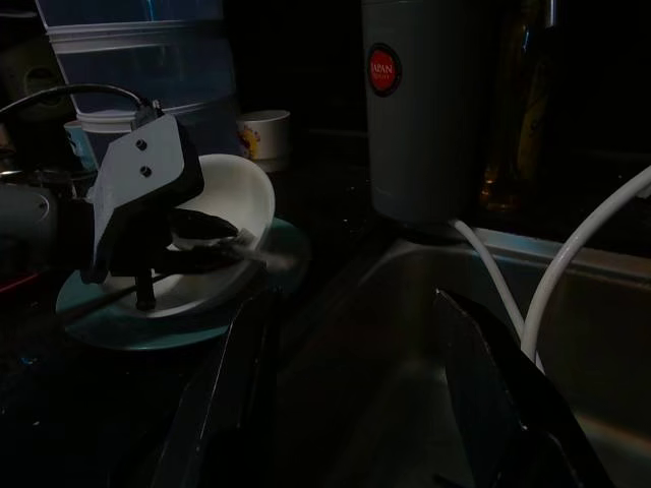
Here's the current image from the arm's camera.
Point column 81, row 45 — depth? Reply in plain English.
That's 0.48 metres.
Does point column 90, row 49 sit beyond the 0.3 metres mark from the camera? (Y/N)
Y
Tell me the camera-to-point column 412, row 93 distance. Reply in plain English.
Around 0.38 metres.
